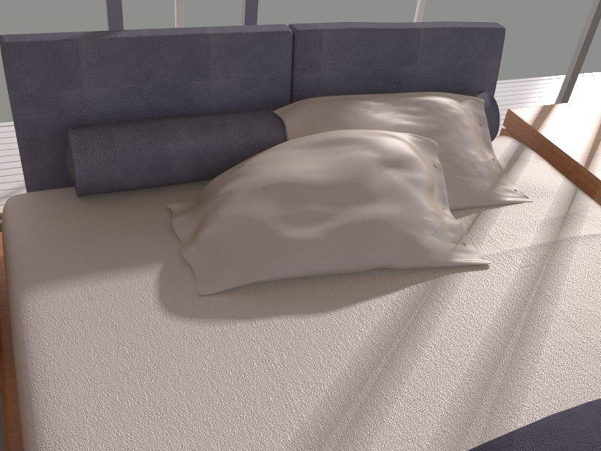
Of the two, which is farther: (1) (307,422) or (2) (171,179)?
(2) (171,179)

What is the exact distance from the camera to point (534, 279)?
1.81 m

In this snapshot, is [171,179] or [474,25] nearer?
[171,179]

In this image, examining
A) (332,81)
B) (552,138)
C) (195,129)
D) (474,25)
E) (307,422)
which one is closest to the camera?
(307,422)

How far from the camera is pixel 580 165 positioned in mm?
2380

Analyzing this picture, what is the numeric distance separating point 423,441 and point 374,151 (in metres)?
0.84

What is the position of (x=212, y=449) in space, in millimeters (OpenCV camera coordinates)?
(-174, 442, 1283)

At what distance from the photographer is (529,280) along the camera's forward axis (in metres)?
1.80

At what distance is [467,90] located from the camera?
2421 mm

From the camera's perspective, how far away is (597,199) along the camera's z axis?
7.76 ft

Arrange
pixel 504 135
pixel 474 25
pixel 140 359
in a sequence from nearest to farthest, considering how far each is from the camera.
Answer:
pixel 140 359, pixel 474 25, pixel 504 135

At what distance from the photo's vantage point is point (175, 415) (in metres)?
1.34

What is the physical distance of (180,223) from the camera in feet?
5.95

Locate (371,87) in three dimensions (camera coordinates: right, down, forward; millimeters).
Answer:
(246, -473, 2252)

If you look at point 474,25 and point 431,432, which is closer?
point 431,432

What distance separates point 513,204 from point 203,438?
130cm

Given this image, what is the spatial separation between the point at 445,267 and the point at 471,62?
3.05 ft

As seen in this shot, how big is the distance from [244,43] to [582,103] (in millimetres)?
1619

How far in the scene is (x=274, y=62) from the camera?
2.08m

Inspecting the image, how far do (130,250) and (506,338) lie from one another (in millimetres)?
996

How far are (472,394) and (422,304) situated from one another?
30 centimetres

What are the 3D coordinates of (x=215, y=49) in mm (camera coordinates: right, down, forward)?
(-253, -527, 1981)

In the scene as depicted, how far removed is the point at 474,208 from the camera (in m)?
2.06
